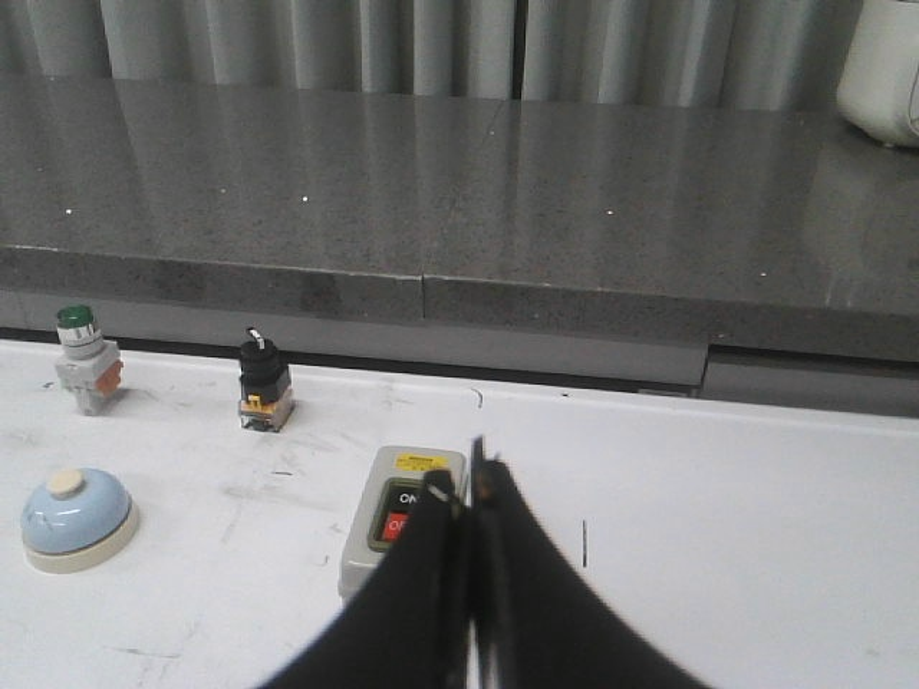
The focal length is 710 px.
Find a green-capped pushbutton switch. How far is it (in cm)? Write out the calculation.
Pixel: (91, 365)
Edges: (58, 320), (111, 395)
Size in the image = √((111 - 58)² + (395 - 320)²) = 92 px
True size ≈ 6.9 cm
Depth = focal length · true size / size in the image = 710 · 6.9 / 92 = 53.2 cm
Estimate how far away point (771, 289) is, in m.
0.533
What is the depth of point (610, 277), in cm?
54.7
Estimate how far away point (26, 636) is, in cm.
37.6
